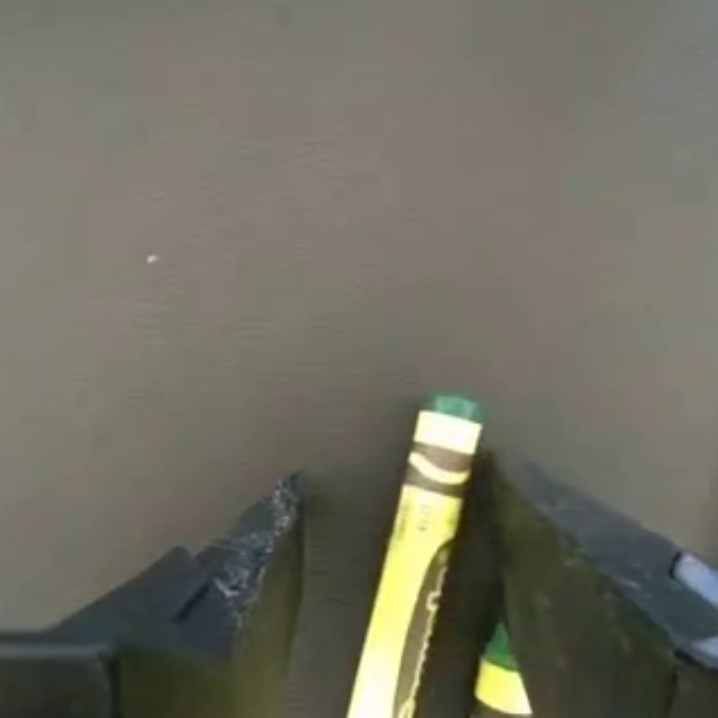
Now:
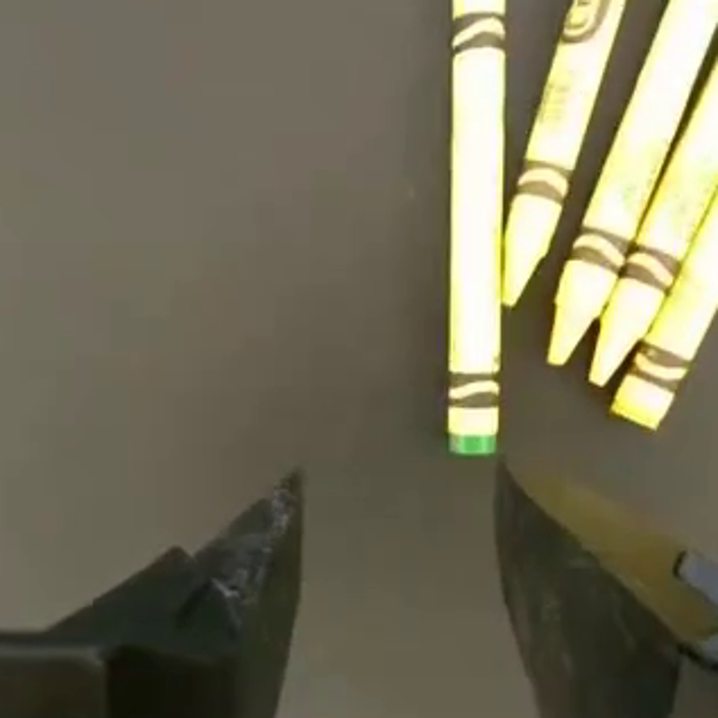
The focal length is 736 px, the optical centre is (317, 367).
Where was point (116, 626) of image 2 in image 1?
on the gripper
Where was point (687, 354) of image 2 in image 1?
out of view
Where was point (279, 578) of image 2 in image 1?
on the gripper
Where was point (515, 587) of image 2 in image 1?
on the gripper
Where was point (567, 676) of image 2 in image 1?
on the gripper
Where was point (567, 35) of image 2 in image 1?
out of view
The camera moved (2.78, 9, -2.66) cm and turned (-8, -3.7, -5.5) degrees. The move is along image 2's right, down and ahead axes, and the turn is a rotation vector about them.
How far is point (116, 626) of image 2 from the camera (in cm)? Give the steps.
Match in image 1: it moves with the camera, so can't triangulate
Depth ≈ 6.1 cm
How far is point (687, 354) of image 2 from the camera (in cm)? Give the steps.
Match in image 1: out of view, so can't triangulate
Depth ≈ 12.5 cm
